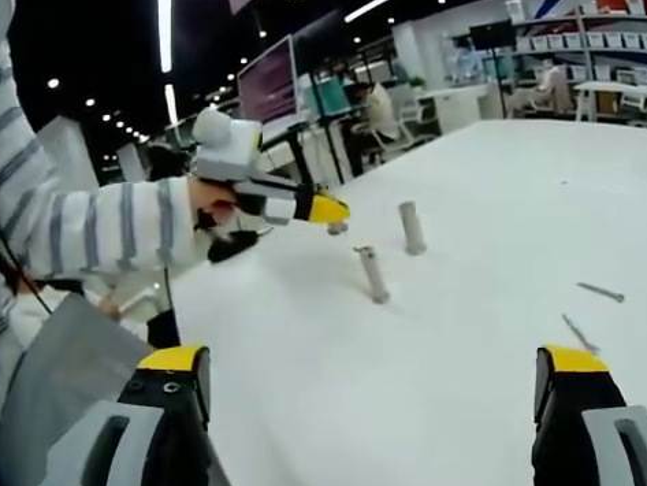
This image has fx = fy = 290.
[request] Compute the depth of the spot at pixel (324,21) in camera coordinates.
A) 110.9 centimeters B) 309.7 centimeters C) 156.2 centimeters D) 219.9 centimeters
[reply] C
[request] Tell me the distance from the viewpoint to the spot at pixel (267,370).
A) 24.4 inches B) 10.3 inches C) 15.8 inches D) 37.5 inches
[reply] B
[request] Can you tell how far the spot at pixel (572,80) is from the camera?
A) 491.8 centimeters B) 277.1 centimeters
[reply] B
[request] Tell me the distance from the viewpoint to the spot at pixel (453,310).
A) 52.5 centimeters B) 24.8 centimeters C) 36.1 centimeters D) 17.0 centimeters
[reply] B
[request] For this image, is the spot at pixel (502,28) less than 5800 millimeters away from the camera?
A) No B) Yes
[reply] B
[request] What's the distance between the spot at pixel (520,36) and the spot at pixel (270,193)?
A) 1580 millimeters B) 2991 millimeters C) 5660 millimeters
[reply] C
